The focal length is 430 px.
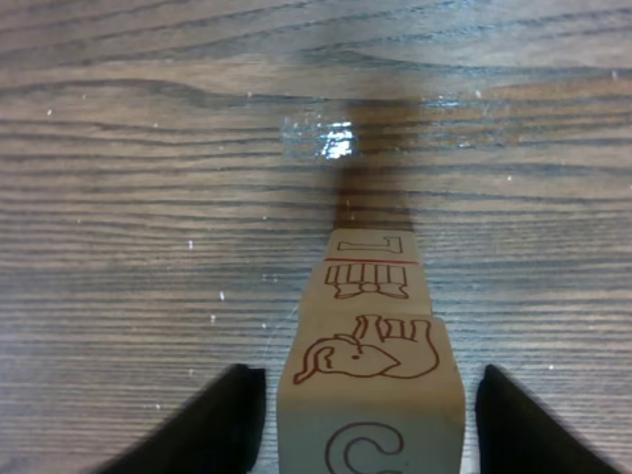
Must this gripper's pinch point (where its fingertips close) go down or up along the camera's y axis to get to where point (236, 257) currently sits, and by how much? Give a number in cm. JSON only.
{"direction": "up", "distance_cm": 2.6}

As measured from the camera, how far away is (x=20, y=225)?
0.561 ft

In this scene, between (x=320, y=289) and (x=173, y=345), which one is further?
(x=173, y=345)

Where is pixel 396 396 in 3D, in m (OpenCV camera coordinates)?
(0.014, 0.027, 0.070)

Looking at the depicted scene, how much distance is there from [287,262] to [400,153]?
0.06m

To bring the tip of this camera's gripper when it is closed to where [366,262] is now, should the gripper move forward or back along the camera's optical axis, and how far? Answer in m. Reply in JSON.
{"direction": "forward", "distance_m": 0.024}

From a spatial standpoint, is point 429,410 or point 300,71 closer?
point 429,410

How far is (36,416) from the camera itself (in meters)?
0.20

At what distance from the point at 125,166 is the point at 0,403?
5.01 inches

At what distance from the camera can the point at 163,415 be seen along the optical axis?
0.19m

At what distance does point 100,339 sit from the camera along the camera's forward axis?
18.1 centimetres

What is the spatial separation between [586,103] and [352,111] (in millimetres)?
75

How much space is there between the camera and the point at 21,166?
16.4 cm

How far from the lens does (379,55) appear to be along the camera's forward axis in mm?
134

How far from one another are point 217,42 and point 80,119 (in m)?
0.06

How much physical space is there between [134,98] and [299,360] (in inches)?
4.50

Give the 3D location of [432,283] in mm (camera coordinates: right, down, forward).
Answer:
(43, 17, 154)

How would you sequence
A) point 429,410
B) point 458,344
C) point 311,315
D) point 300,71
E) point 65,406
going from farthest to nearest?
point 65,406, point 458,344, point 300,71, point 311,315, point 429,410

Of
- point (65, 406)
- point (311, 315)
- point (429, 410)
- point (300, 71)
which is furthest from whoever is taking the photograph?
point (65, 406)

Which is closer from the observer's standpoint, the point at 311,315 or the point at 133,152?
the point at 311,315

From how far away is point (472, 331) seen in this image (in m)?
0.16

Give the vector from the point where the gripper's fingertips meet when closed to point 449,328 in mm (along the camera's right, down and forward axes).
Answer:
(43, 1, 63)

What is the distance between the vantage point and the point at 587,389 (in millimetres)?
157

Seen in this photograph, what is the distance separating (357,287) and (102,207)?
0.356 feet

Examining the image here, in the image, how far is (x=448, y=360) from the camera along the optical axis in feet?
0.26

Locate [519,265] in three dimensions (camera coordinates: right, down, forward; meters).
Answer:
(0.073, 0.010, 0.147)

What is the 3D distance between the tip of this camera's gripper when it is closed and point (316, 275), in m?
0.03
